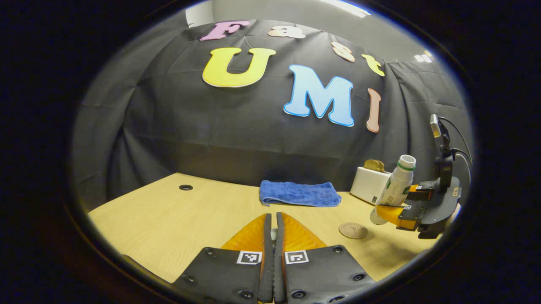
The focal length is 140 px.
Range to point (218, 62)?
50.8 cm

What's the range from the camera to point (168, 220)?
22.8 cm

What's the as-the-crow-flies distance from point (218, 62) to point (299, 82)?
44.9 cm

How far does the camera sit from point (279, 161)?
60.5 cm

